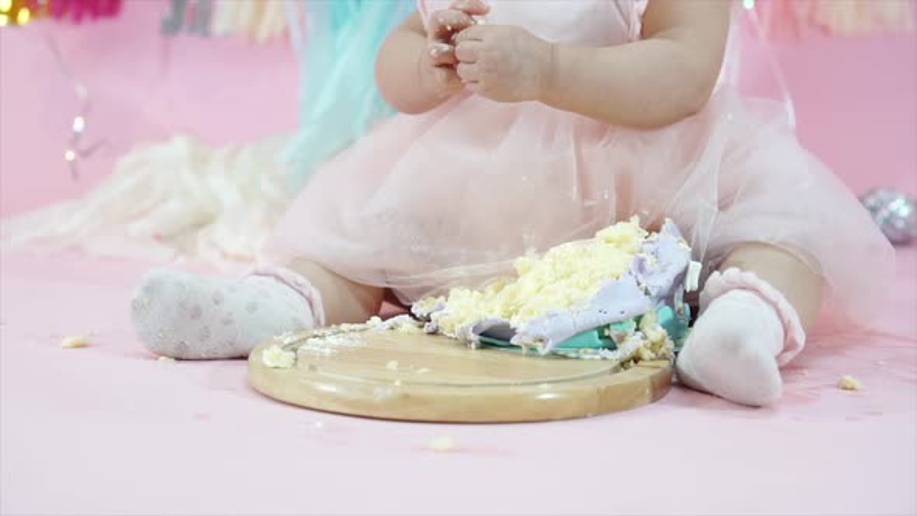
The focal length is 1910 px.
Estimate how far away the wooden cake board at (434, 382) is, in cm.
101.0
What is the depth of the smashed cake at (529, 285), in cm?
111.9
